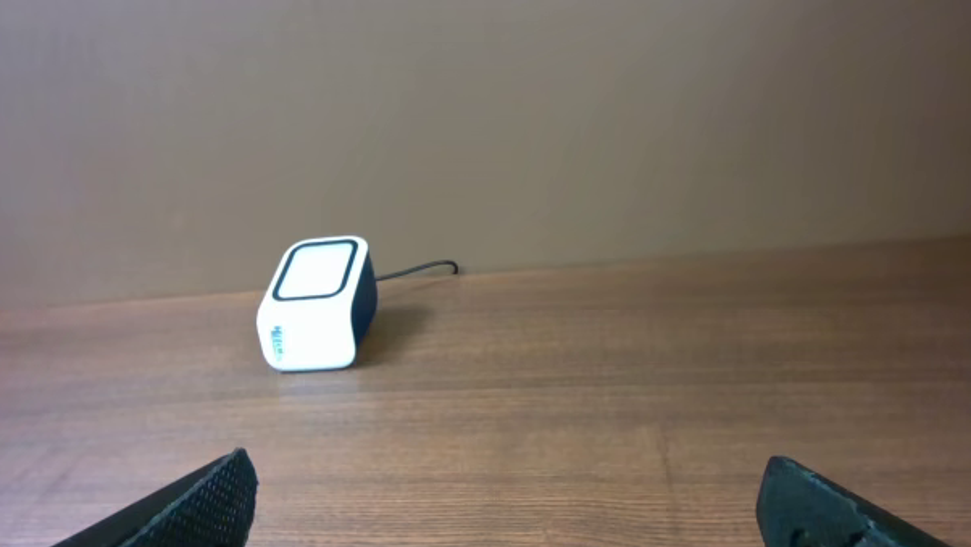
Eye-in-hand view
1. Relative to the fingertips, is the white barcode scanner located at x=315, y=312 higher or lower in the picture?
The white barcode scanner located at x=315, y=312 is higher in the picture.
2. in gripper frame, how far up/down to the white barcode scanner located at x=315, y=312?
Shift 14.0 cm down.
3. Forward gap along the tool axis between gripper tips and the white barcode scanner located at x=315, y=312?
34.0 cm more.
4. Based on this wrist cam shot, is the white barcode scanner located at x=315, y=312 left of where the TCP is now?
Yep.
